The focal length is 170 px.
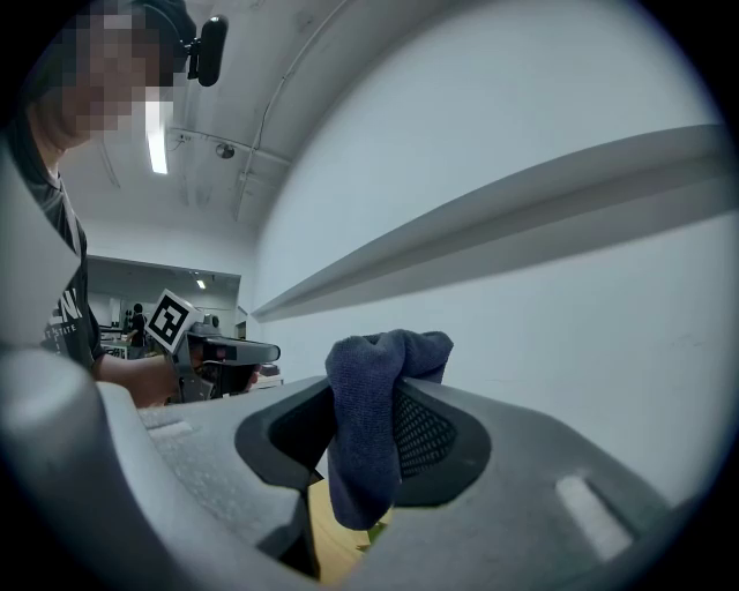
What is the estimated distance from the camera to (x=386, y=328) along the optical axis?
653mm

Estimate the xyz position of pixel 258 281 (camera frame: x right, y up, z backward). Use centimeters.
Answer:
(-133.1, 13.5, -190.7)

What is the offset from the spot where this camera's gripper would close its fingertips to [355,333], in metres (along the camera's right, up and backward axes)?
(-0.053, -0.133, -0.674)

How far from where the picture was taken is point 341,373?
9.2 centimetres

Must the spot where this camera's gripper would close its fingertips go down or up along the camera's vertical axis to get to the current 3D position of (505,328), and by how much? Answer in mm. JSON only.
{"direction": "down", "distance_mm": 38}

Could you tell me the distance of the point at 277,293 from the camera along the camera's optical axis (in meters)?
1.20

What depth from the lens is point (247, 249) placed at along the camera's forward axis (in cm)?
245.2

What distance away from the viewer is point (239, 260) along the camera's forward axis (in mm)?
2357

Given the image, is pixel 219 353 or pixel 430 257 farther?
pixel 430 257

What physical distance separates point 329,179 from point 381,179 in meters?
0.42

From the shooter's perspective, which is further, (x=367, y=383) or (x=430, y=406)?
(x=367, y=383)

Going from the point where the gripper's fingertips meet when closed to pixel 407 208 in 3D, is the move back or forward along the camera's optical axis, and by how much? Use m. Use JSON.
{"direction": "forward", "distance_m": 0.325}

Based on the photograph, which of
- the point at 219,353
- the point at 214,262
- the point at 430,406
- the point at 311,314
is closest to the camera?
the point at 430,406

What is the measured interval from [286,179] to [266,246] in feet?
2.52

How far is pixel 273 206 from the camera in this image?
1.86 metres

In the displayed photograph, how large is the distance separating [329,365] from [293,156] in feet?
7.50

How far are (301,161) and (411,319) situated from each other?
159.4cm

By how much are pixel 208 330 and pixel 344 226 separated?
1.806 ft

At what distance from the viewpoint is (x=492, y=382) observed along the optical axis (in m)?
0.37

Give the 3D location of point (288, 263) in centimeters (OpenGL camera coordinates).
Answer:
(-53.0, 18.9, -108.8)

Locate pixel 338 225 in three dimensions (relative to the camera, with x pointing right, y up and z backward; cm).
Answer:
(-11.8, 26.7, -66.8)

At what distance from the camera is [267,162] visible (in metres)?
1.55

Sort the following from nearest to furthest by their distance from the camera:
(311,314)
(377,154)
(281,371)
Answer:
(377,154), (311,314), (281,371)

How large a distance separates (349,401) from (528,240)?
518mm

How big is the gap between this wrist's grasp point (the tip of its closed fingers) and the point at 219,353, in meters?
0.21

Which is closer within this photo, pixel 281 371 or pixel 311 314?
pixel 311 314

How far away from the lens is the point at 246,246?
2.45 meters
